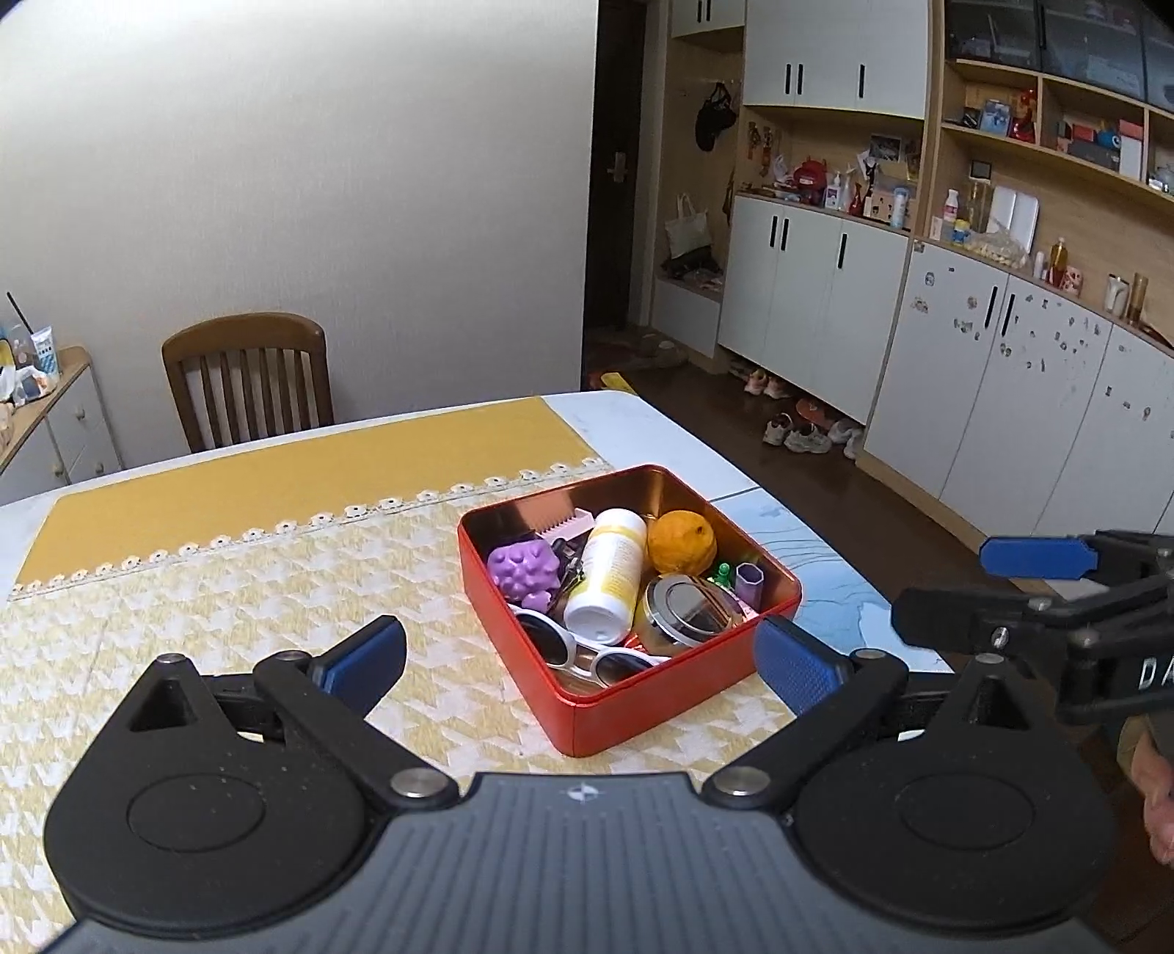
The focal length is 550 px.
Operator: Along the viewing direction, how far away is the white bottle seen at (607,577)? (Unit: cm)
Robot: 36.1 cm
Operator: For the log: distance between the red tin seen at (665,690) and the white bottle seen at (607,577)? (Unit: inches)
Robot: 3.5 in
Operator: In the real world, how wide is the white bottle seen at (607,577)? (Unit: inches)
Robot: 1.6 in
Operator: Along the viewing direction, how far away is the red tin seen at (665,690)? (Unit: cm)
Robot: 30.2 cm
